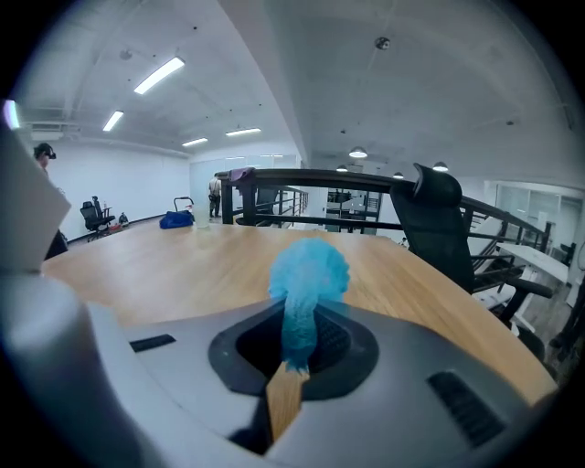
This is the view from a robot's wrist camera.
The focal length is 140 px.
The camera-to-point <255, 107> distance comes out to 3.39 m.
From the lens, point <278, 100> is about 1.41 m away.
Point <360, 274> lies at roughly 0.26 m from the camera.
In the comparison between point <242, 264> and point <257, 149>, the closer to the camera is point <242, 264>.
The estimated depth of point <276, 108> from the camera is 3.46 m.
